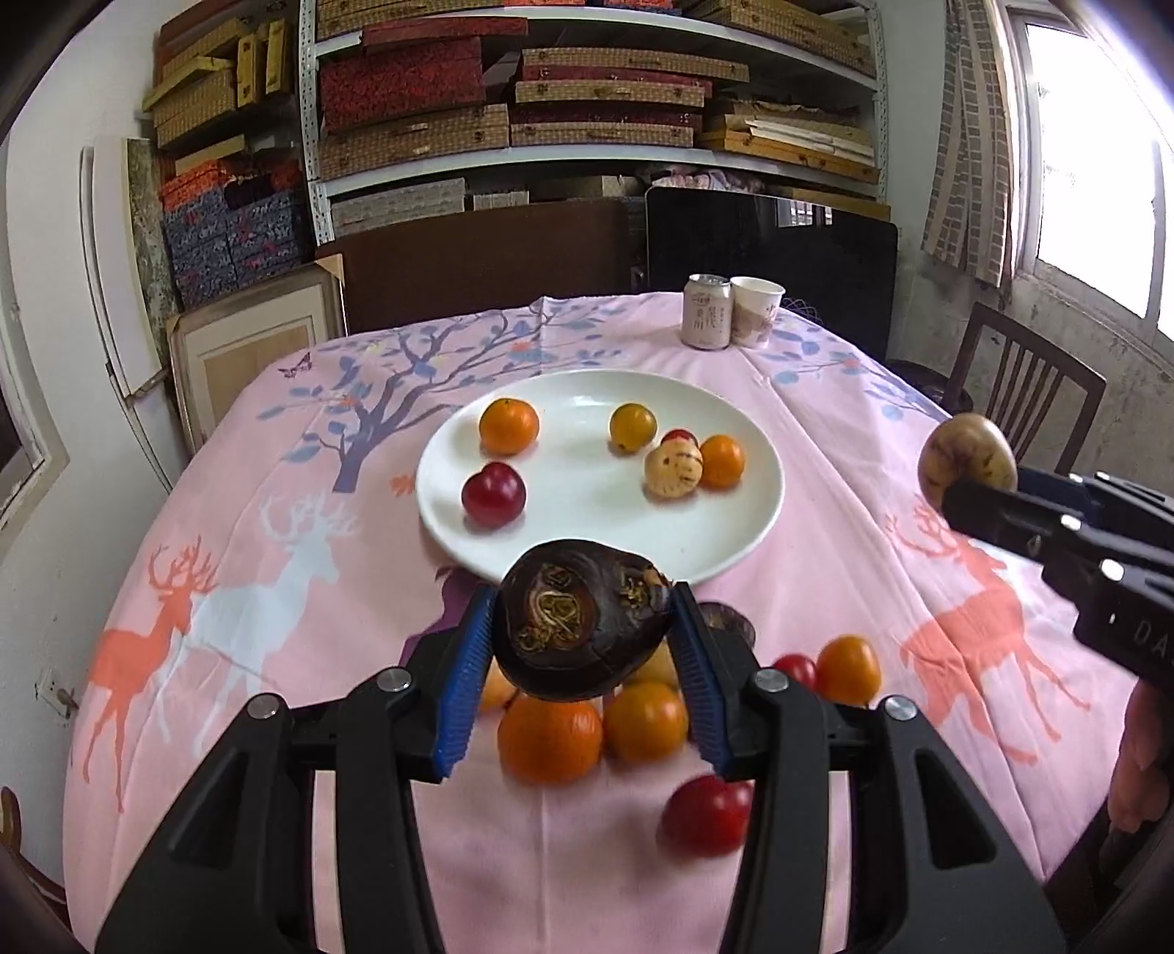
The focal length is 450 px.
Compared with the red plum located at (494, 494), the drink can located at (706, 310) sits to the right in the photo.
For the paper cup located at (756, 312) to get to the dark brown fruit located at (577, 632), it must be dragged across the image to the left.
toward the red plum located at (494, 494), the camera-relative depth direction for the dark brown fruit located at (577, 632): farther
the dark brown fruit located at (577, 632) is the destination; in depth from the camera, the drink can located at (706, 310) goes closer
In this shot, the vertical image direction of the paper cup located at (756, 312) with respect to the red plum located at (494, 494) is up.
